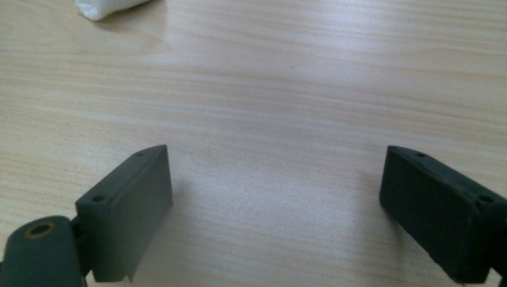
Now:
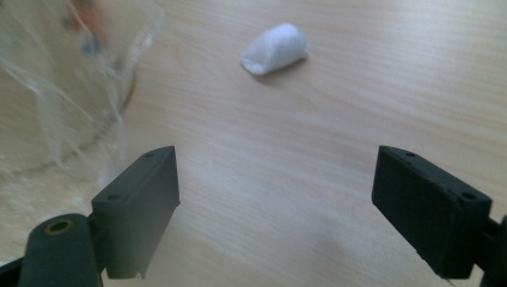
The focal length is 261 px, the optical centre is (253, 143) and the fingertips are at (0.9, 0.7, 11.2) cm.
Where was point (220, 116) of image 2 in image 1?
[47, 73]
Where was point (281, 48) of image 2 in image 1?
out of view
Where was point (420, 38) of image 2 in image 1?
out of view
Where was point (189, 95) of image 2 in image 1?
[6, 54]
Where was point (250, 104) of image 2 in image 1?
[88, 54]
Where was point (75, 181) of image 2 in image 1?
out of view
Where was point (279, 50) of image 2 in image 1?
out of view
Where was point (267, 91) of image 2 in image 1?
[110, 37]
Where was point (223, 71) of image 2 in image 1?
[55, 22]
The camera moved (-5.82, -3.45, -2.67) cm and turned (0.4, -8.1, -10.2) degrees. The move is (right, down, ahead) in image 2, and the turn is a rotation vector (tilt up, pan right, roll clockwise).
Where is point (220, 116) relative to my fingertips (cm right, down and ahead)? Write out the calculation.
Match in image 1: (47, 73)
Lens distortion: small
With the camera's turn undone = (47, 73) rotated by (-0.4, 8.1, 10.2) degrees = (115, 52)
Disparity in x = 115 - 220 = -105 px
Pixels from centre = 115 - 253 = -138 px
Depth = (focal length · move right - pixels from centre · move ahead) / disparity = (261 · (-5.82) - (-138) · (-2.67)) / (-105) = (-1519.02 - 368.46) / (-105) = -1887.48 / (-105) = 18.0 cm
Right of the camera = (x - centre x) · depth / focal length = (220 - 253) · 18.0 / 261 = -2.3 cm
Down from the camera = (y - centre y) · depth / focal length = (116 - 143) · 18.0 / 261 = -1.9 cm
From the fingertips = (right, down, depth) - fingertips = (-2.3, -1.9, 18.0) - (0.9, 0.7, 11.2) = (-3.2, -2.6, 6.8) cm
Between the fingers? no
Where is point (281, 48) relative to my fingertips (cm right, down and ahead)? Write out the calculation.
Match in image 1: out of view, so can't triangulate
Estimated depth ≈ 17.8 cm
Right of the camera = (x - centre x) · depth / focal length = (281 - 253) · 17.8 / 261 = 1.9 cm
Down from the camera = (y - centre y) · depth / focal length = (48 - 143) · 17.8 / 261 = -6.5 cm
From the fingertips = (right, down, depth) - fingertips = (1.9, -6.5, 17.8) - (0.9, 0.7, 11.2) = (1.0, -7.2, 6.6) cm
Between the fingers? no
